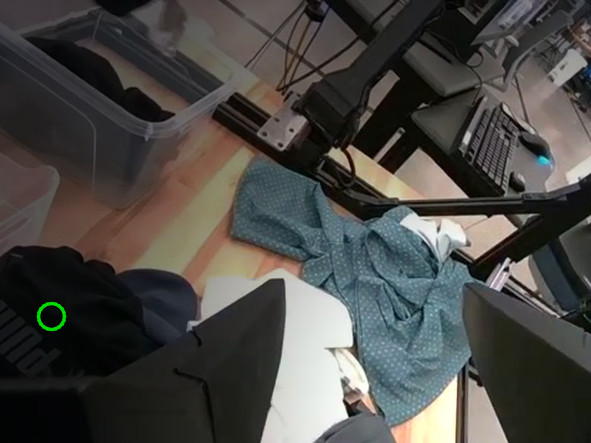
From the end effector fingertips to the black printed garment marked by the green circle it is 29.5 centimeters.
